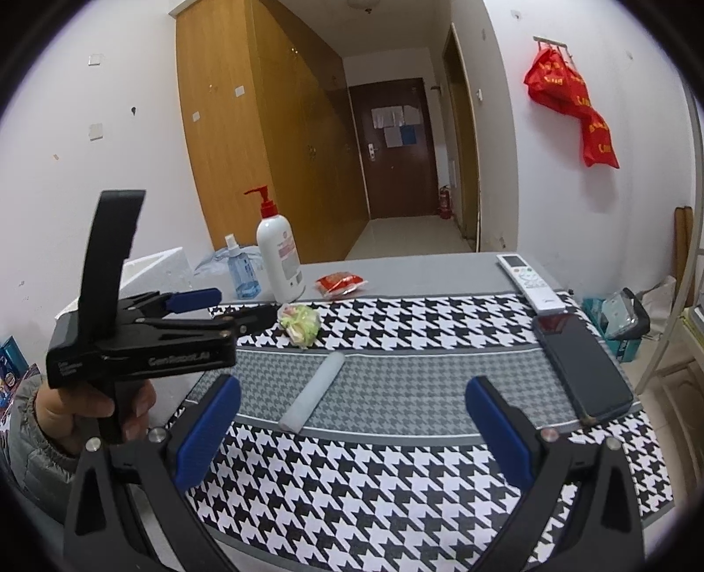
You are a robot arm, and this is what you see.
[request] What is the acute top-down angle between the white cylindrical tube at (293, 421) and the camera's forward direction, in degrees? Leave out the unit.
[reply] 31
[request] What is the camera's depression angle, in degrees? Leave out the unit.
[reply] 27
